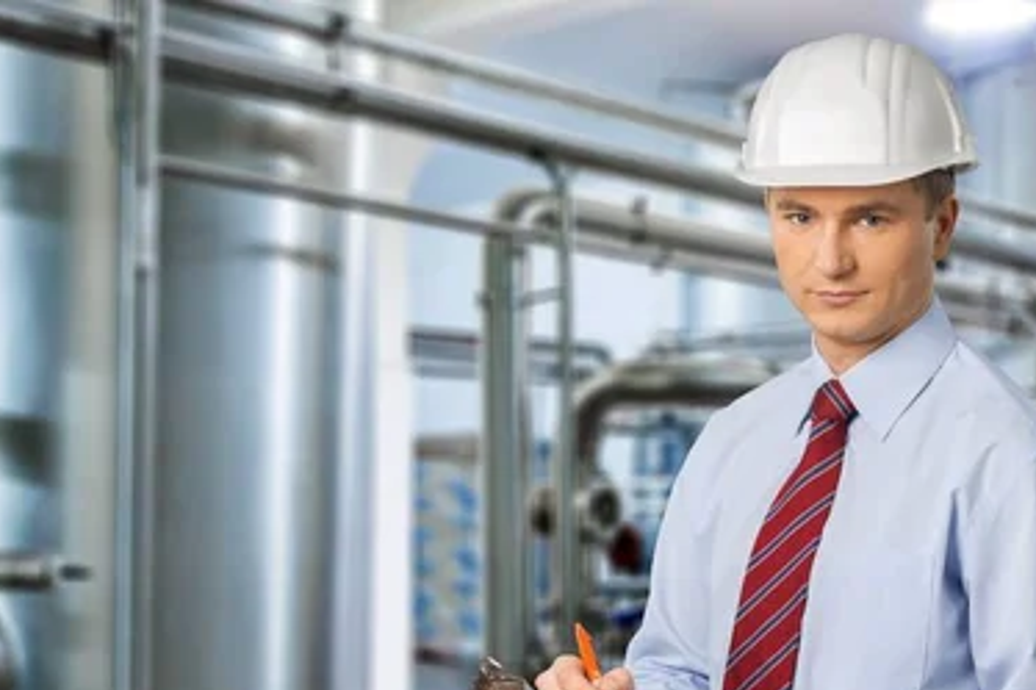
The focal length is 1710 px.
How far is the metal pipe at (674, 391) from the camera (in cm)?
289.6
